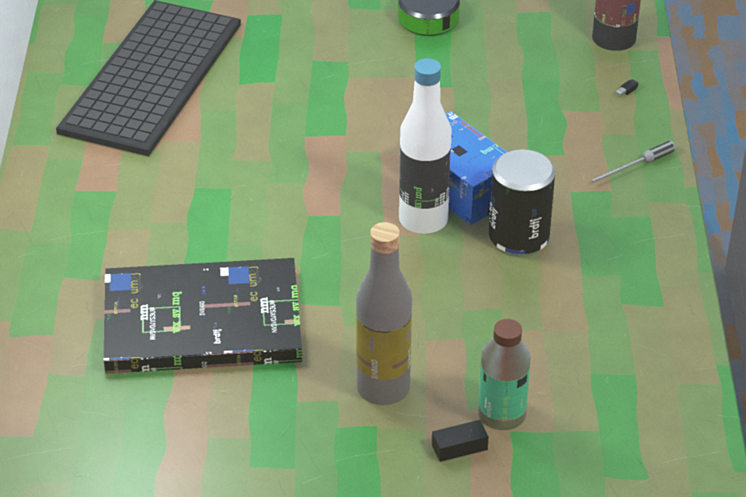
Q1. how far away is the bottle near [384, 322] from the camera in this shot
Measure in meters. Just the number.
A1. 2.08

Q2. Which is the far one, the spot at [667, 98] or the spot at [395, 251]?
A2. spot at [667, 98]

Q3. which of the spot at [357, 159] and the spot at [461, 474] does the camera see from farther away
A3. spot at [357, 159]

